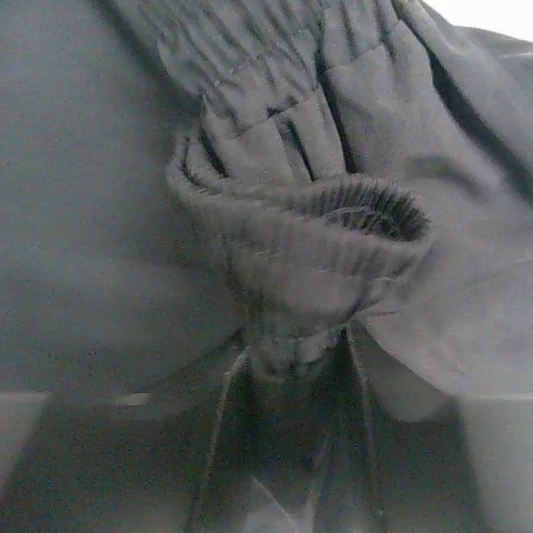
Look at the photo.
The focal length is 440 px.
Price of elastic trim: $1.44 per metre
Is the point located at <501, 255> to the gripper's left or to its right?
right
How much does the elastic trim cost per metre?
$1.44
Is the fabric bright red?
No, it isn't.
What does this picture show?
It shows a close-up of dark grey, gathered fabric with a ribbed opening, just beyond a gripper.
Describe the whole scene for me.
Dark grey fabric fills most of the view, with a gathered, elasticated section and a ribbed opening near the middle. The gripper's jaws come in from the bottom edge, close to the fabric. A small patch of bright white shows in the top right corner.
